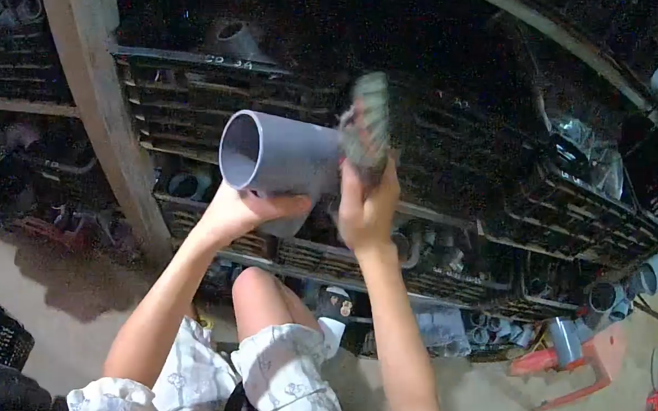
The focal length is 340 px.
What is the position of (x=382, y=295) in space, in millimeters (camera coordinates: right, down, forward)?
(59, 95, 348)

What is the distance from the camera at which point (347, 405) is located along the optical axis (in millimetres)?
1075

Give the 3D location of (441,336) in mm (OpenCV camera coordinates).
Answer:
(348, 392, 929)

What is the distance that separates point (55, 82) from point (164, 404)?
1.827ft

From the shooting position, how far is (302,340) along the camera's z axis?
1.763 feet

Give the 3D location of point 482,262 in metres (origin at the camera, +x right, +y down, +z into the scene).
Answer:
(0.422, 0.156, 0.844)

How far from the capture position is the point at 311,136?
11.62 inches

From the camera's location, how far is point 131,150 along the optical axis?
20.04 inches

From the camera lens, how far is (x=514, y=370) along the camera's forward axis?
43.67 inches

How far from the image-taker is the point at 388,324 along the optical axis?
0.346 m

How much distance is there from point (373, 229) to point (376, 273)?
5.2cm

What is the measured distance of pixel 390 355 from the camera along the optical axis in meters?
0.345

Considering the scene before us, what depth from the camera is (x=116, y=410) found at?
0.195 metres

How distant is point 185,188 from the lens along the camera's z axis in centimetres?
66.9

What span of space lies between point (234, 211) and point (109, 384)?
0.207m
